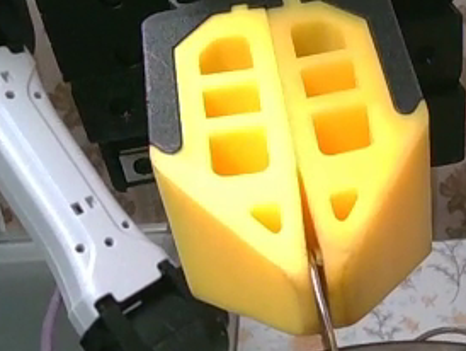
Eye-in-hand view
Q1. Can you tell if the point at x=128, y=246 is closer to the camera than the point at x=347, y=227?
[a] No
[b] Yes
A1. a

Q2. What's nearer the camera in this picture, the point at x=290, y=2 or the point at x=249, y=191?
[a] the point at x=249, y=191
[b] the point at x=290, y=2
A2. a

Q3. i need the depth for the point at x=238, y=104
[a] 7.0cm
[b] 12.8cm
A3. b

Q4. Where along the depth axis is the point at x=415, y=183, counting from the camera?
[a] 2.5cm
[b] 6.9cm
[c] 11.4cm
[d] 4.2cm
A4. c

